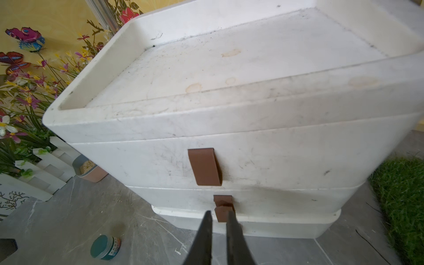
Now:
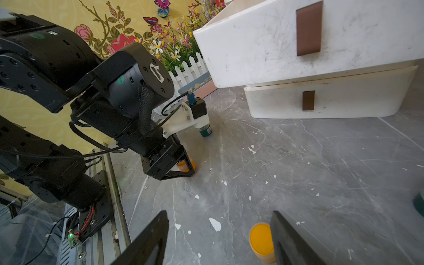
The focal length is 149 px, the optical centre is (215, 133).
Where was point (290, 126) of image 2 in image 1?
[219, 235]
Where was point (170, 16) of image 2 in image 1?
[48, 50]
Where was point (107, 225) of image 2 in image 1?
out of view
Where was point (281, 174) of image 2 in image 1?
out of view
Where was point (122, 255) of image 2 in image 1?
on the gripper
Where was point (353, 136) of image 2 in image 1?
[286, 258]
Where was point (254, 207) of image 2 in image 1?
out of view
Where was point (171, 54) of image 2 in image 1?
hidden
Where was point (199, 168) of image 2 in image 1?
out of view
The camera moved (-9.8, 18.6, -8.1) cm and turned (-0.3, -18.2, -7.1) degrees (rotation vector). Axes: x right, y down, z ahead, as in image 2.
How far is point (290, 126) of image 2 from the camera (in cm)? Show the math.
Match in image 1: (219, 235)
Lens distortion: small, but non-square pixels can throw off triangulation
Depth by eye ≈ 33.0 cm
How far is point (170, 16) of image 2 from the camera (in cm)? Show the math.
Match in image 1: (48, 50)
Lens distortion: small, but non-square pixels can throw off triangulation
Depth by eye ≈ 62.3 cm
